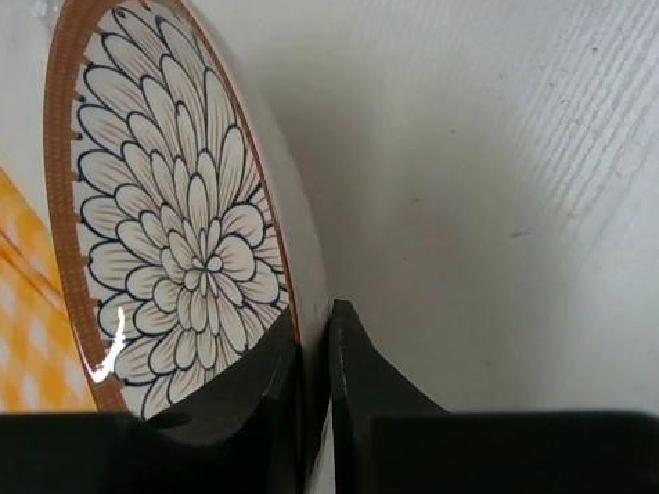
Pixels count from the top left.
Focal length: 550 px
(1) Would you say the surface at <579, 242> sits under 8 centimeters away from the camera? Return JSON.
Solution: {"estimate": false}
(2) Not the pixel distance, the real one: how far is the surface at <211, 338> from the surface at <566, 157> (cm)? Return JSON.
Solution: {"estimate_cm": 15.3}
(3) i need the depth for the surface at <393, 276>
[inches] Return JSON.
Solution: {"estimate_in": 8.3}
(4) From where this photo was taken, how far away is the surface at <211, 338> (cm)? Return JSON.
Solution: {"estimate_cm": 23.1}
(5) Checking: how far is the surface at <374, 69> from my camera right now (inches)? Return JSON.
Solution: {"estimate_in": 8.3}
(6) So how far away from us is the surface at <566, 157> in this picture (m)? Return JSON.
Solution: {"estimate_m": 0.168}
